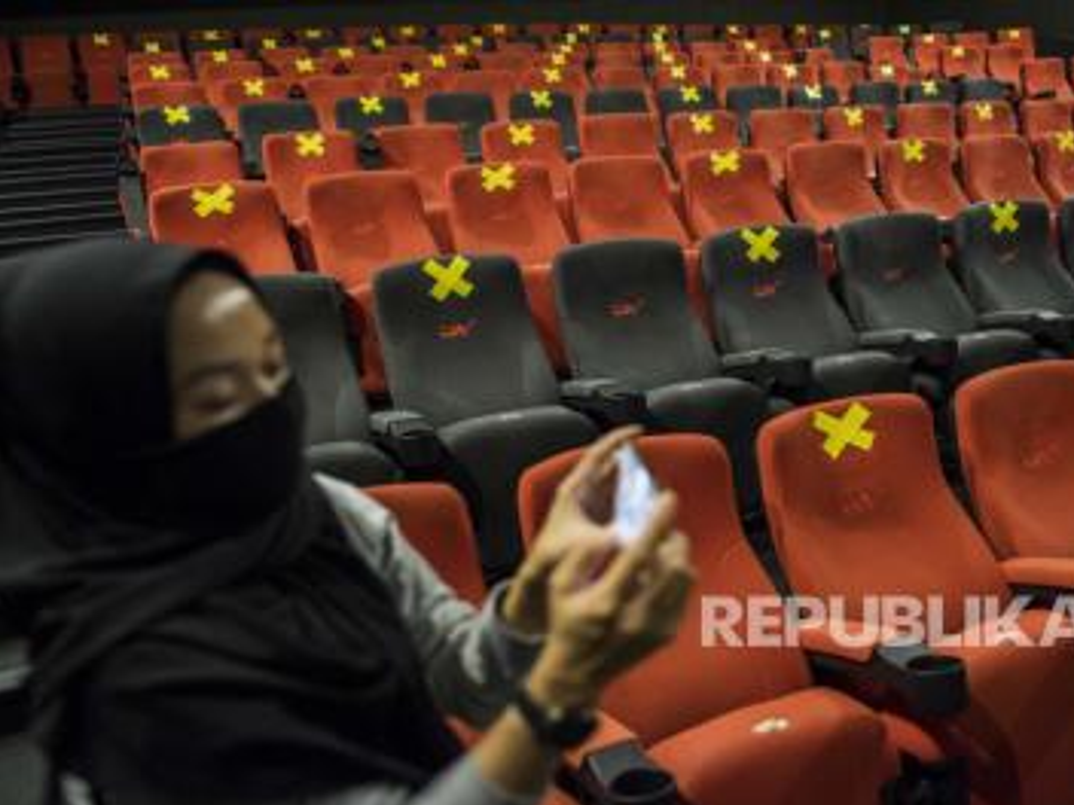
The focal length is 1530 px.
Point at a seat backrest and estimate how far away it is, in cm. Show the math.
Location: (715, 574)
Endpoints: (648, 437), (718, 715)
Size in the image = sqrt((718 - 648)^2 + (715 - 437)^2) = 287 px
Real size ≈ 43.1 cm
Depth = focal length * real size / size in the image = 1530 * 43.1 / 287 = 229.8 cm
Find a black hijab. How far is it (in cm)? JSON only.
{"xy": [169, 553], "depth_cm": 134.9}
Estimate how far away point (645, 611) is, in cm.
133.5
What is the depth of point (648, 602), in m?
1.338
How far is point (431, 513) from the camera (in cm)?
215.9
